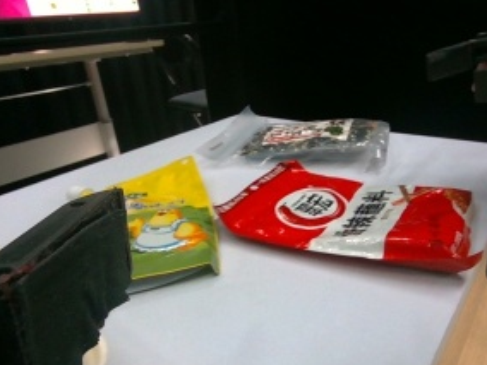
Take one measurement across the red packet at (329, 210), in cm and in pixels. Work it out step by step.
True size ≈ 20.4 cm
Endpoints: (239, 195), (468, 234)
Apparent size = √((468 - 239)² + (234 - 195)²) = 232 px
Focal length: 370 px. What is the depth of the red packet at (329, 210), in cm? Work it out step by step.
Distance from the camera = focal length · true size / apparent size = 370 · 20.4 / 232 = 32.5 cm
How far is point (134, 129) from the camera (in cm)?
227.8
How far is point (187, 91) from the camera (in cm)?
234.5
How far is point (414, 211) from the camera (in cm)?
31.4
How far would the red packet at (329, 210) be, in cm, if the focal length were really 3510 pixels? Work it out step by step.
Distance from the camera = focal length · true size / apparent size = 3510 · 20.4 / 232 = 308.6 cm
